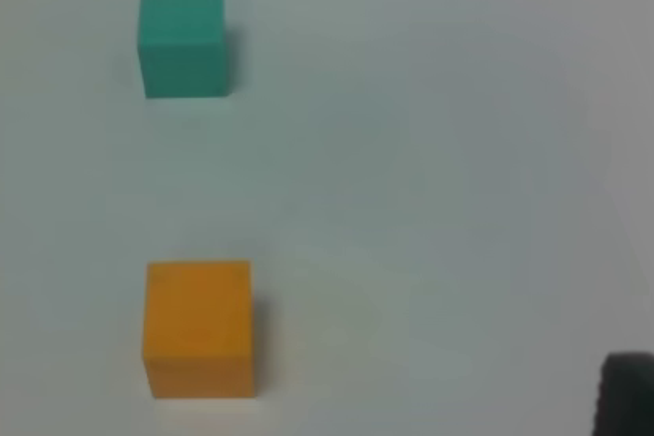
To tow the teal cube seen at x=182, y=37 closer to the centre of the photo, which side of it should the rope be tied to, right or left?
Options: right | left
right
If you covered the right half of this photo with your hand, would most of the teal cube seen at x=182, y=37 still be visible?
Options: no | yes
yes
